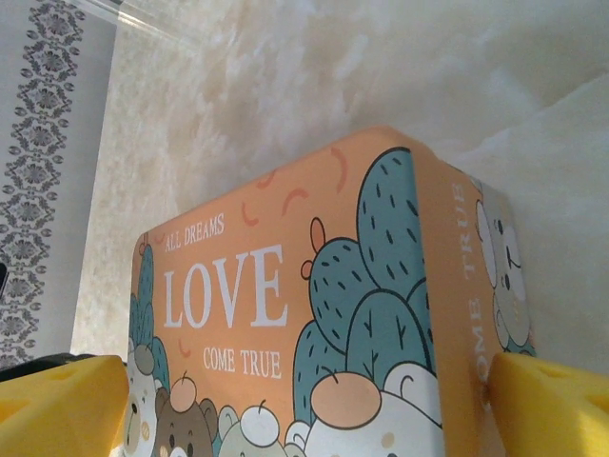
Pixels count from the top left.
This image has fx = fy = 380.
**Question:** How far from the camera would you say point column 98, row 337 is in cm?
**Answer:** 47.1 centimetres

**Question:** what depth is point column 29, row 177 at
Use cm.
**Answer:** 57.8 centimetres

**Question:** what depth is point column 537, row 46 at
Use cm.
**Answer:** 13.5 centimetres

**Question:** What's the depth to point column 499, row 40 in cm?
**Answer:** 14.5 centimetres

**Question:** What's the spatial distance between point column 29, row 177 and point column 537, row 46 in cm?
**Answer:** 67.8 centimetres

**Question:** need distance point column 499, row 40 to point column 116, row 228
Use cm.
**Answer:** 45.3 centimetres

